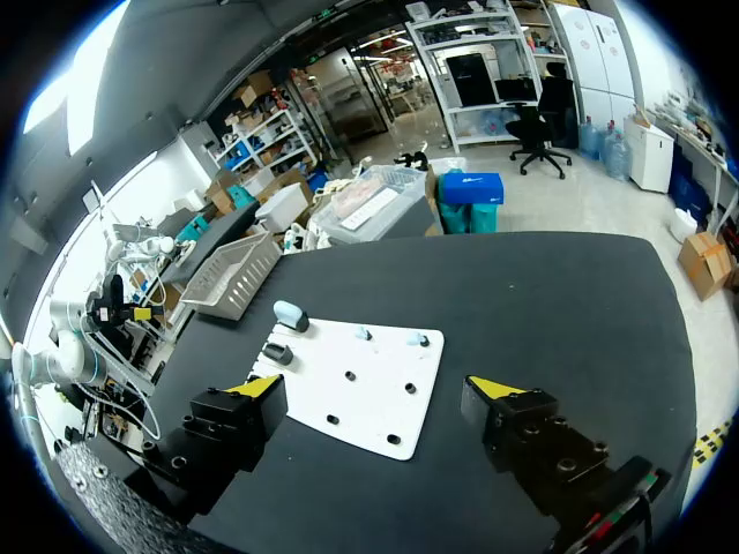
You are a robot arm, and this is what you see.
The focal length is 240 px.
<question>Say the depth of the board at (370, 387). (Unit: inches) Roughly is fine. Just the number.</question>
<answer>11</answer>
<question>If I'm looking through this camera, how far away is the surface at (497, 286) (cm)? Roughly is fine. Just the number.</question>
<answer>30</answer>
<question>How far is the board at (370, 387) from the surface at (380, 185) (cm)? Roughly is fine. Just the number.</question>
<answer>85</answer>
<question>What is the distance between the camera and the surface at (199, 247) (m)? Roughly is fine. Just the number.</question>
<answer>1.38</answer>
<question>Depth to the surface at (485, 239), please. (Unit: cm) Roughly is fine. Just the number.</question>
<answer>37</answer>
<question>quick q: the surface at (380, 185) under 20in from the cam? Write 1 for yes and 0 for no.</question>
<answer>0</answer>
